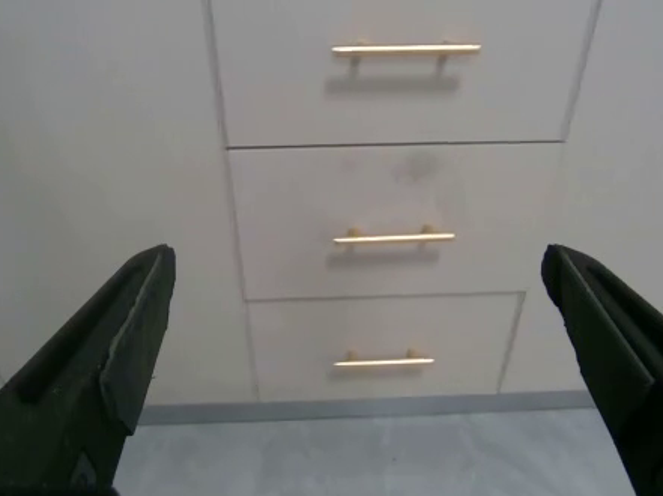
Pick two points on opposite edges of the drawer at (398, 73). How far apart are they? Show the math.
Physical size ≈ 42.3 cm
Opposite edges: (220, 73), (579, 73)
Size in the image = 579 - 220 = 359 px
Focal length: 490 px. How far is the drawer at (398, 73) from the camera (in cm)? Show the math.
Distance from the camera = focal length × physical size / size in the image = 490 × 42.3 / 359 = 57.7 cm
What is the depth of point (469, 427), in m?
0.86
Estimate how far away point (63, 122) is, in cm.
57.5
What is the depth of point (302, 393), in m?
0.88
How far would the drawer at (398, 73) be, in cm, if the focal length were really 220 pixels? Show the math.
Distance from the camera = focal length × physical size / size in the image = 220 × 42.3 / 359 = 25.9 cm
